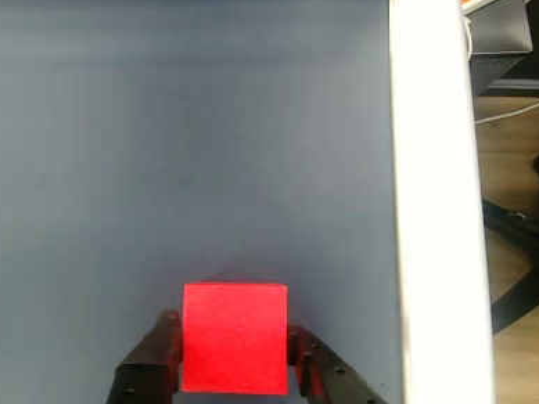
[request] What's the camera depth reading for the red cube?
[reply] Around 12.5cm.
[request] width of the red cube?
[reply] Around 3.8cm.
